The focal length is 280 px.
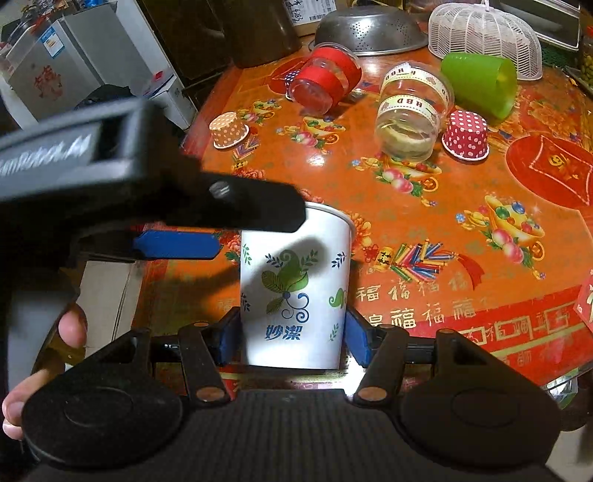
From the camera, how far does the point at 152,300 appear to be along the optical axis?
0.23 meters

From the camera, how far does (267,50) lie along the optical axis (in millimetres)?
459

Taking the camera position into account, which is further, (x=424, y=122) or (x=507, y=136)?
(x=507, y=136)

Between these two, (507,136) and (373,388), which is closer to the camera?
(373,388)

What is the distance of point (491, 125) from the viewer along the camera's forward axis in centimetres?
22.5

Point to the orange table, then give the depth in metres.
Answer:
[444,222], 0.188 metres

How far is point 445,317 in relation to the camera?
0.15 metres

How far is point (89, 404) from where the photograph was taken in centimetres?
4.0

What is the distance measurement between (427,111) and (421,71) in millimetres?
48

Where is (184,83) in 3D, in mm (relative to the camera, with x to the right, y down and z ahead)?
(-513, -769, 1058)

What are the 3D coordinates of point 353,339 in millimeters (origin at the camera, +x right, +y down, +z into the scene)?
(27, 41, 115)

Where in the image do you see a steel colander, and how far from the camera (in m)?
[370,29], 0.366 m

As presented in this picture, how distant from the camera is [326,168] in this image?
0.826ft

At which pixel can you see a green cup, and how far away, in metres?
[481,83], 0.195 metres

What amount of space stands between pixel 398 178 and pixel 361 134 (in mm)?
75

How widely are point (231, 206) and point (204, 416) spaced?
55mm

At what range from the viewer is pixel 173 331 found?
0.20 meters

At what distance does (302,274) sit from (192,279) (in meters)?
0.15

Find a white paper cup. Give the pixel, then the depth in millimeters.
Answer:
(294, 292), 115 millimeters

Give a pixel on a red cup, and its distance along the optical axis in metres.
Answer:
[326, 83], 0.257 metres

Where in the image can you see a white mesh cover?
(486,37)

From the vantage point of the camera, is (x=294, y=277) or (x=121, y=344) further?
(x=294, y=277)

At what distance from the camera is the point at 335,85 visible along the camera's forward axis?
263 mm
